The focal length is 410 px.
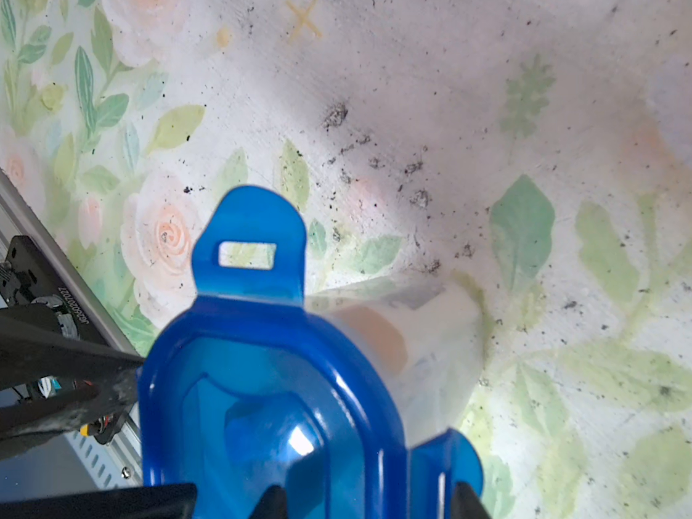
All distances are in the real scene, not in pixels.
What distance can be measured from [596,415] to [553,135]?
0.427 ft

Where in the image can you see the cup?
(426,338)

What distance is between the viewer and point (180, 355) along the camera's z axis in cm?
12.8

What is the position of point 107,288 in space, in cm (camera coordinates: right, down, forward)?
(-20.6, 2.4, 37.0)

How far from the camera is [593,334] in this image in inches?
7.71

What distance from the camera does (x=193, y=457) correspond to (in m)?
0.130

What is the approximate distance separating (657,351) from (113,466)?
0.425 meters

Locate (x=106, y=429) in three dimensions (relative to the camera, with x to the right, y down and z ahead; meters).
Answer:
(-0.209, 0.139, 0.374)

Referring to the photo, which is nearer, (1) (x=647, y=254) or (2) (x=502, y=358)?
(1) (x=647, y=254)

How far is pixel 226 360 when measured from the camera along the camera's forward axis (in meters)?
0.119

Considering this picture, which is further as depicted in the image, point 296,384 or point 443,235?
point 443,235

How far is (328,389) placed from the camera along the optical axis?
104 mm

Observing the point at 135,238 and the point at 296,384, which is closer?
the point at 296,384

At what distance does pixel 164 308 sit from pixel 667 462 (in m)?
0.336

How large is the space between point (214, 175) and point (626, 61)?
25.0 centimetres

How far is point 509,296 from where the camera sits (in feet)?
0.698

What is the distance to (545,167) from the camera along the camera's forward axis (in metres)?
0.199

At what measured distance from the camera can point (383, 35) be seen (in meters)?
0.231
